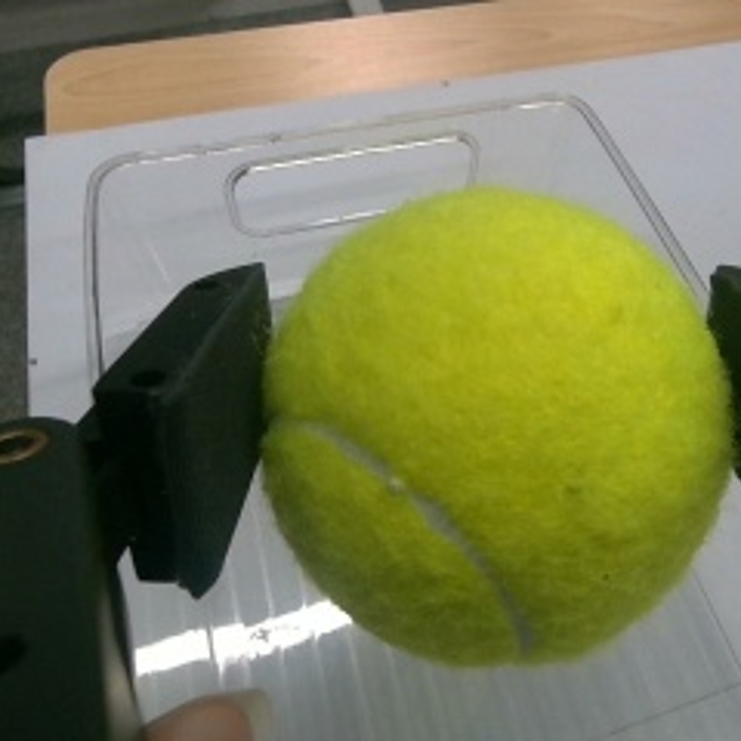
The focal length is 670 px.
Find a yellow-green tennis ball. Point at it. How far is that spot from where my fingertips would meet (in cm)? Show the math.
Where the fingertips would meet: pixel (474, 341), depth: about 10.8 cm
Yellow-green tennis ball: pixel (498, 424), depth: about 8.2 cm
Ahead = object depth - fingertip depth = 8.2 - 10.8 = -2.6 cm
Right of the fingertips: about 0.2 cm
Down from the fingertips: about 1.1 cm
Total distance = sqrt(ahead^2 + right^2 + down^2) = sqrt((-2.6)^2 + 0.2^2 + 1.1^2) = 2.8 cm
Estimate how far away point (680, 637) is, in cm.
20.8
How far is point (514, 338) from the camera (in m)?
0.083
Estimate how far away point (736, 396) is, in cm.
10.2
